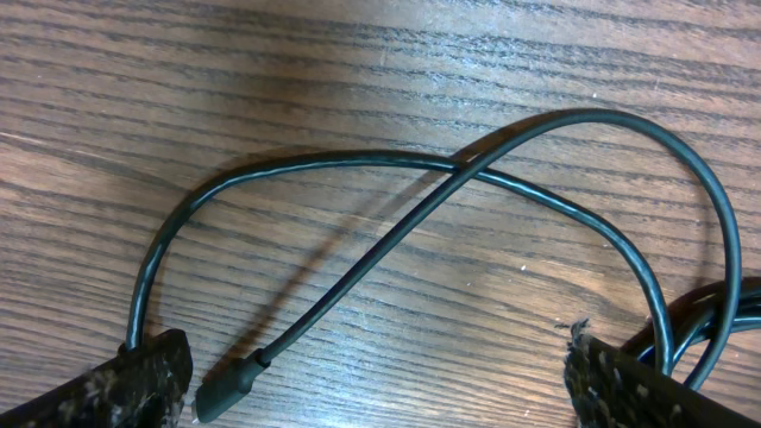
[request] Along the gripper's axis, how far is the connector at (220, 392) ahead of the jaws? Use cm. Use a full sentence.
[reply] Measured along the approach axis, the fingertips are short of the connector at (220, 392) by 1.9 centimetres.
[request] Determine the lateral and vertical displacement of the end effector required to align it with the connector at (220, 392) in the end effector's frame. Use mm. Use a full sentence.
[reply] The in-plane displacement from the gripper axis to the connector at (220, 392) amounts to 53 millimetres to the left and 38 millimetres down.
